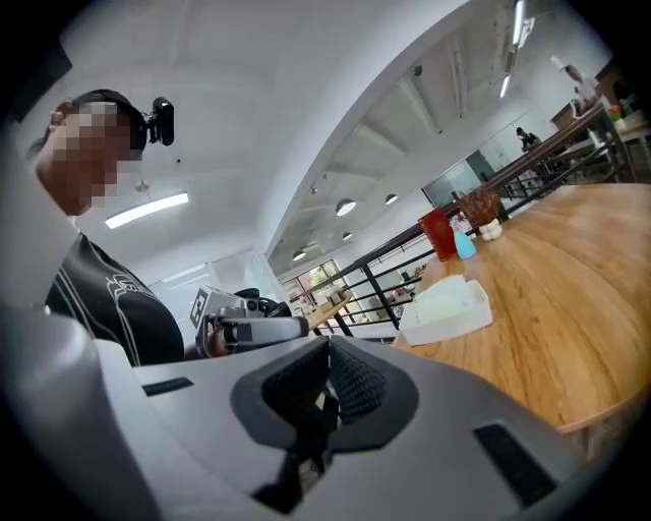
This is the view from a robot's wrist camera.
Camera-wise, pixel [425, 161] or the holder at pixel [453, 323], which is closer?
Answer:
I'd say the holder at pixel [453, 323].
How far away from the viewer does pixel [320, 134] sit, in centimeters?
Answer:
Depth: 132.9 centimeters.
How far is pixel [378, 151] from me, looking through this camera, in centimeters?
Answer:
Approximately 394.9 centimeters.
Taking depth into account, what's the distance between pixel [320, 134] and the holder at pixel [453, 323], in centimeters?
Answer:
Close to 182.6 centimeters.
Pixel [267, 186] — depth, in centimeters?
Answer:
Maybe 243.6 centimeters.
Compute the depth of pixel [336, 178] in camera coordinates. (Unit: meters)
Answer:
Its depth is about 4.089 meters.
